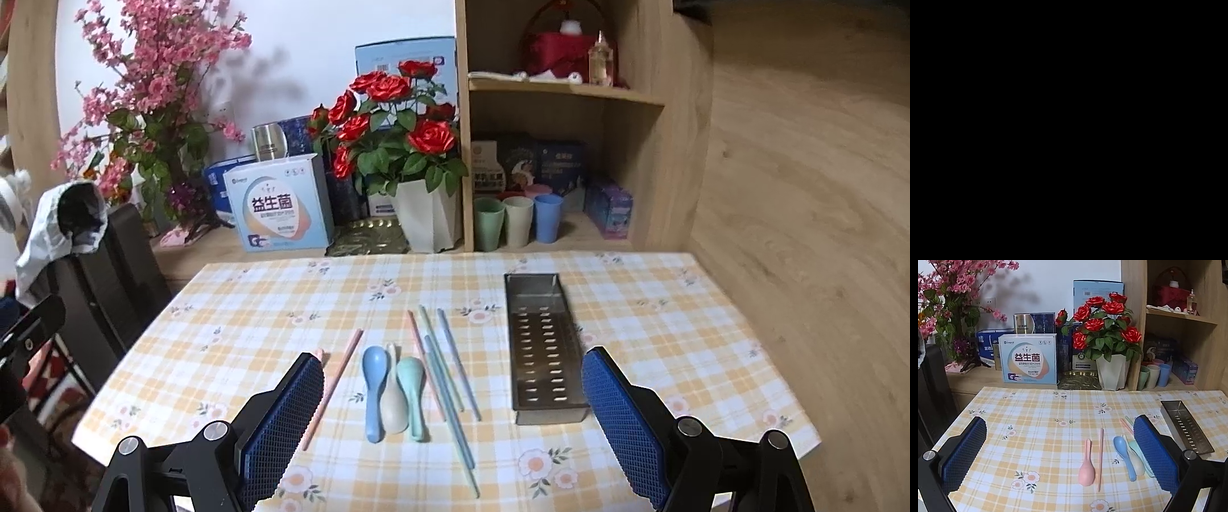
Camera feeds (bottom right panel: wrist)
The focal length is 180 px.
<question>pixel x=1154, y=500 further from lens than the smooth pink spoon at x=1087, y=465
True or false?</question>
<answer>False.</answer>
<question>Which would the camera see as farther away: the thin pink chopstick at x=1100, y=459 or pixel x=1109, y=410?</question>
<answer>Pixel x=1109, y=410.</answer>
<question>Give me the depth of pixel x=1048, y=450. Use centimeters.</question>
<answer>47.0 cm.</answer>
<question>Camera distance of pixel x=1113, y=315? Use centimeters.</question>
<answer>60.4 cm.</answer>
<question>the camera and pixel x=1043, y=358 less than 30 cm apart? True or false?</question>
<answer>False.</answer>
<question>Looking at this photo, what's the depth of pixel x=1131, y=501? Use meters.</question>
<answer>0.328 m.</answer>
